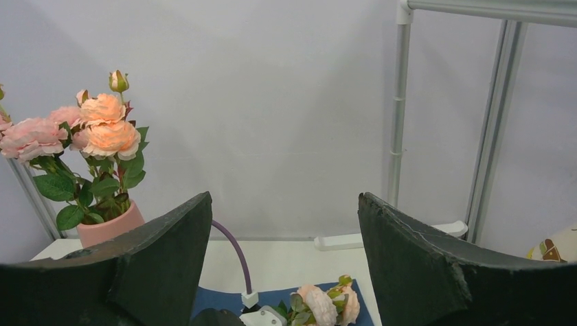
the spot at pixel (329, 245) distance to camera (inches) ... 28.8
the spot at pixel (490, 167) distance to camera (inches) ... 25.2
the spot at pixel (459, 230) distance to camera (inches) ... 28.1
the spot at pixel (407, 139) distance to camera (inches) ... 26.2
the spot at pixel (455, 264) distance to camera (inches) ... 2.5
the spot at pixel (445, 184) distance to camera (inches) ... 27.5
